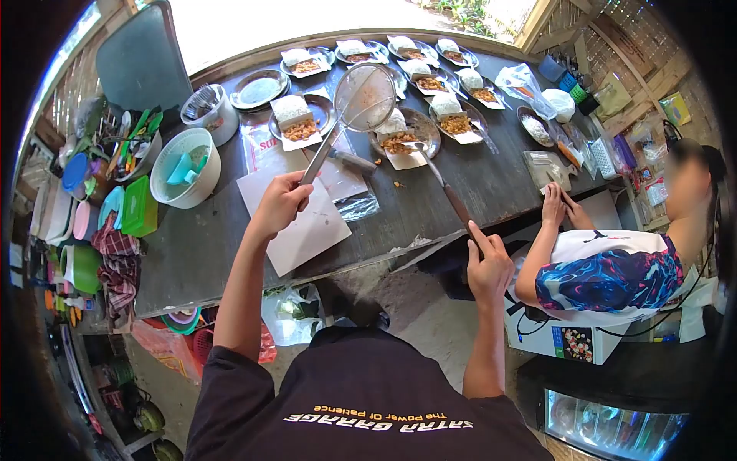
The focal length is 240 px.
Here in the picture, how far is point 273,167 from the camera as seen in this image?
53.5 cm

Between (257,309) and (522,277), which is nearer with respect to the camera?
(257,309)

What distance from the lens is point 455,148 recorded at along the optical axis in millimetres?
595

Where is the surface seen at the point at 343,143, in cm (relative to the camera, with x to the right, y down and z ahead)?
(-7.5, -24.0, 57.2)

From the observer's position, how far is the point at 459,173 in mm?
584

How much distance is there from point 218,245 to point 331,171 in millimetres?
335

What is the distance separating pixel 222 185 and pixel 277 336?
2.543 ft

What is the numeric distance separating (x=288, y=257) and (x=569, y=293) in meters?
0.57

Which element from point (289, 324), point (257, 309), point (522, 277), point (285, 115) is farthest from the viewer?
point (289, 324)

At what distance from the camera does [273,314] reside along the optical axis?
0.97 metres

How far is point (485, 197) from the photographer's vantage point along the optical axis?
0.57m

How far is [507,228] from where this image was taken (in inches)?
55.89

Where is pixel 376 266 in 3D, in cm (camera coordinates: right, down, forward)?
(2.3, 18.4, 146.1)

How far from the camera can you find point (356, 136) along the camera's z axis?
58.0 centimetres

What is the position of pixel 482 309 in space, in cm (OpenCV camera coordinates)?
(18.8, 12.4, 35.8)

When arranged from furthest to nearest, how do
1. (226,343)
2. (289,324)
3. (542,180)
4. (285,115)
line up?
1. (289,324)
2. (542,180)
3. (285,115)
4. (226,343)

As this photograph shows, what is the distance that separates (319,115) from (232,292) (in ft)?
1.64

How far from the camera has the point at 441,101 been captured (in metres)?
0.59

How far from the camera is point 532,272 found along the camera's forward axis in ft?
1.53

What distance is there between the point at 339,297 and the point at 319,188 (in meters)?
0.97

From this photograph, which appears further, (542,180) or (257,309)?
(542,180)

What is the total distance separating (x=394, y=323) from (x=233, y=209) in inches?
46.51
